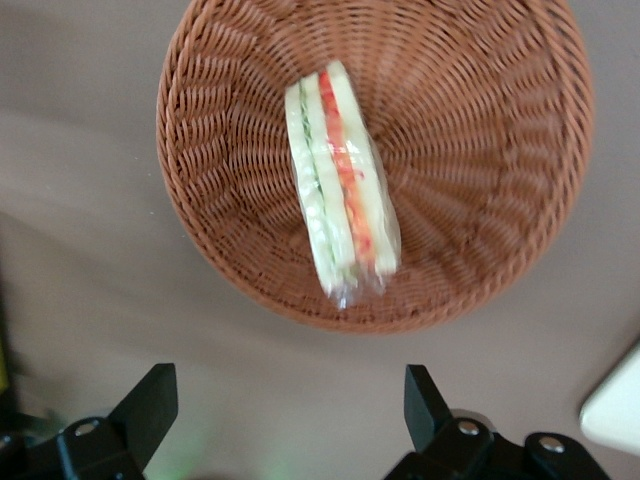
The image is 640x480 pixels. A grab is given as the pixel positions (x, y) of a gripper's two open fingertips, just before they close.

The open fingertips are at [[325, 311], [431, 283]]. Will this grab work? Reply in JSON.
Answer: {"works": false, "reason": "misses"}

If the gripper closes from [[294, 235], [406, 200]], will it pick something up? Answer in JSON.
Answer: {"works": true}

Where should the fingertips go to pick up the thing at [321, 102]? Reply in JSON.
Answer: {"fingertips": [[284, 212], [404, 172]]}

